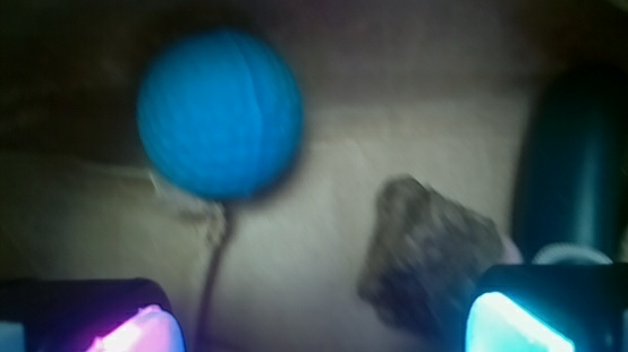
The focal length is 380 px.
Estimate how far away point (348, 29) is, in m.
0.102
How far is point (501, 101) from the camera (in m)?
0.115
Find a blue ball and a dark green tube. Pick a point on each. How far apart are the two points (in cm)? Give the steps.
Blue ball: pixel (220, 114), depth ~ 8.4 cm
Dark green tube: pixel (575, 162), depth ~ 9.4 cm
Offset across the image ~ 9.0 cm
Depth offset = 9.4 - 8.4 = 1.0 cm
Total distance = sqrt(offset across the image**2 + depth offset**2) = sqrt(9.0**2 + 1.0**2) = 9.1 cm
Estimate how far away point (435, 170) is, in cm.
11.2
